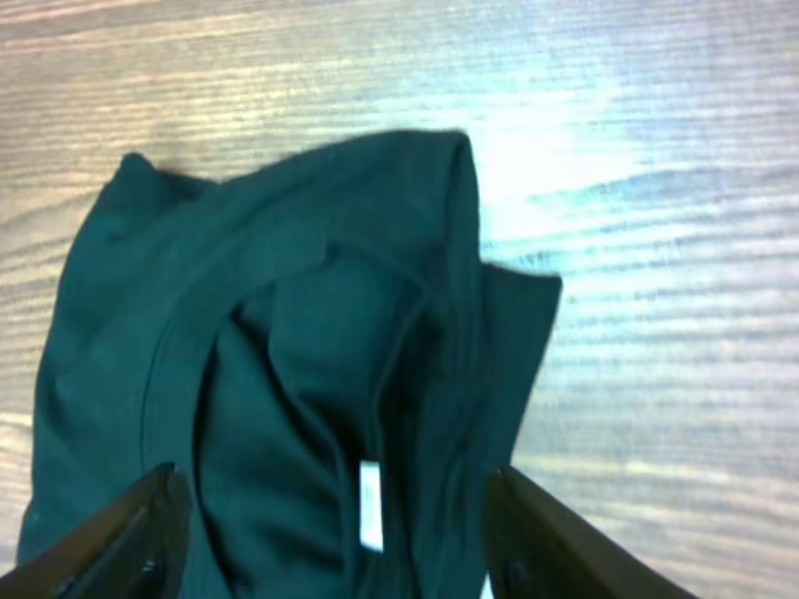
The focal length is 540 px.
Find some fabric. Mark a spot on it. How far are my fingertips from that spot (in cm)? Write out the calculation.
Where the fingertips would meet: pixel (331, 495), depth ≈ 9.5 cm
Fabric: pixel (295, 340), depth ≈ 23.0 cm
Ahead = object depth - fingertip depth = 23.0 - 9.5 = 13.5 cm
Right of the fingertips ≈ -1.6 cm
Down from the fingertips ≈ -1.7 cm
Total distance = √(ahead² + right² + down²) = √(13.5² + (-1.6)² + (-1.7)²) = 13.7 cm
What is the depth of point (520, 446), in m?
0.230
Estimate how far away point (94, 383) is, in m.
0.237
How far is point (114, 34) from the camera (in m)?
0.274
